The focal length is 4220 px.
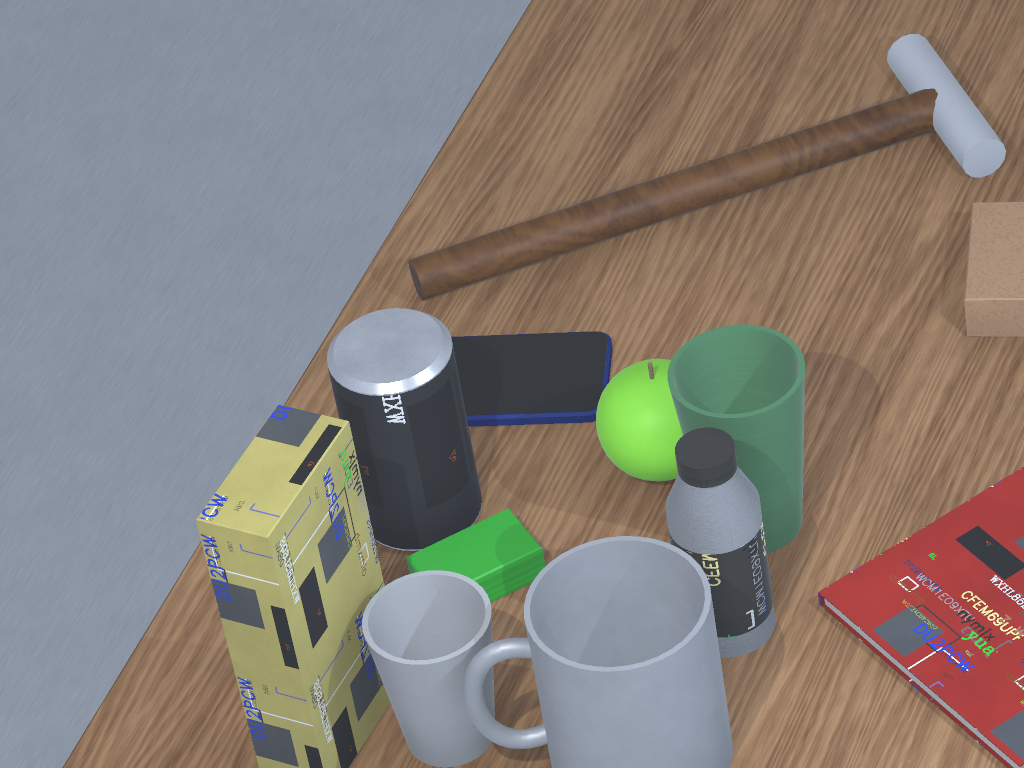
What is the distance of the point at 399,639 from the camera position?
212.6 cm

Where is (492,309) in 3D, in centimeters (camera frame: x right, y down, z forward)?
(-1.1, -4.2, 238.5)

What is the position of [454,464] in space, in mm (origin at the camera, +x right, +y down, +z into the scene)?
(-30, 42, 2217)

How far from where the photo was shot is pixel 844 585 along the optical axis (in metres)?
2.174

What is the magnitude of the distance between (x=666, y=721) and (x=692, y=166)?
474 mm

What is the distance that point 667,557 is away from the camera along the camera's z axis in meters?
2.075

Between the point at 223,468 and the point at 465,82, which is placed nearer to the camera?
the point at 223,468

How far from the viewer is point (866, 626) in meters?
2.151

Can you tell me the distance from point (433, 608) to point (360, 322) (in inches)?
6.72

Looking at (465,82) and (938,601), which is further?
(465,82)

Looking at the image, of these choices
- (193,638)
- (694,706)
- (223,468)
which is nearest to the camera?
(694,706)

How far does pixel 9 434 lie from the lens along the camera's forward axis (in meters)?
3.428

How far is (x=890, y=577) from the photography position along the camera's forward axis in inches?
85.61

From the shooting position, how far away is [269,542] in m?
2.005

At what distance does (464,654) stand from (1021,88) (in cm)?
59.5

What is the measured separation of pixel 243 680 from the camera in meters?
2.091

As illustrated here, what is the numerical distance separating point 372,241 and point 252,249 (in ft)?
0.337
